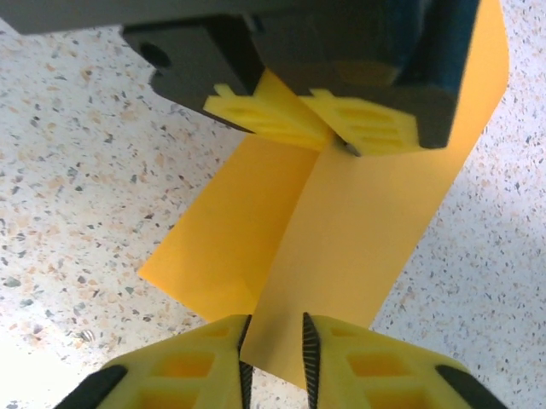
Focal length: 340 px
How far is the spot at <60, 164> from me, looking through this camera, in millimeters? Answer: Looks like 119 millimeters.
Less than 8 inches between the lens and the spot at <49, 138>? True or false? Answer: True.
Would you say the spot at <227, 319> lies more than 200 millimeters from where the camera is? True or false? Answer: False.
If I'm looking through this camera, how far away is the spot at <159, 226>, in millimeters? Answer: It's roughly 128 millimeters from the lens.
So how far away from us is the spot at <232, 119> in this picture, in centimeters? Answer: I'd say 8.4 centimeters.
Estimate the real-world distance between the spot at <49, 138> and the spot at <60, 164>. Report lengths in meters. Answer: Best guess: 0.010 meters.
